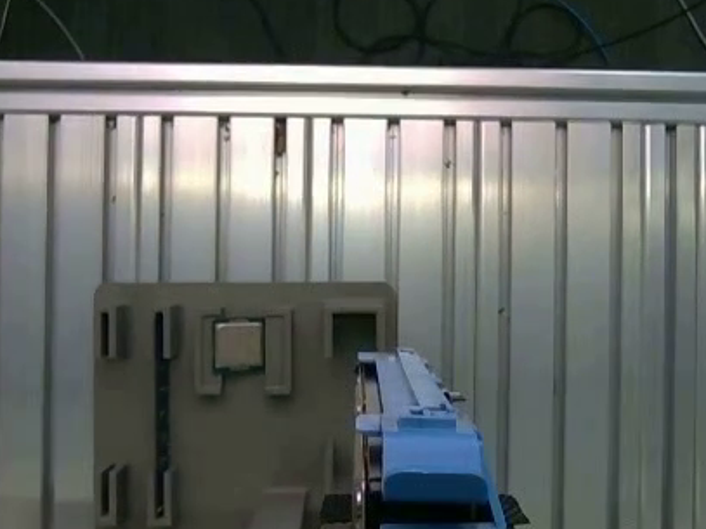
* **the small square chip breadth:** 32 mm
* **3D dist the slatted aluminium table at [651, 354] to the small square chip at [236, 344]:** 291 mm
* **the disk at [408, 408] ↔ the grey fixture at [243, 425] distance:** 345 mm
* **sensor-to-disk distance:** 152 mm
